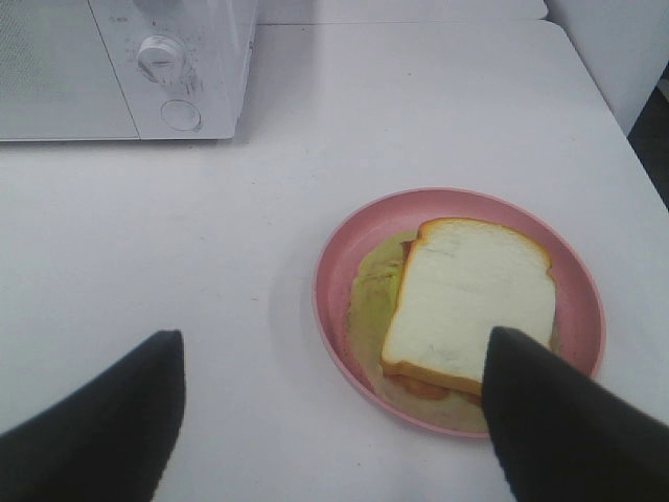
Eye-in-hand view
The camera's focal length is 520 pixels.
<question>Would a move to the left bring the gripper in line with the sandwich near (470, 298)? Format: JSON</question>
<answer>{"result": false}</answer>
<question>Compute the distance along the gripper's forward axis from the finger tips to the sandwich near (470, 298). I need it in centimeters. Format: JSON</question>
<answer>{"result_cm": 21.4}</answer>
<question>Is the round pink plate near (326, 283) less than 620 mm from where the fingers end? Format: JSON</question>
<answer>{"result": true}</answer>
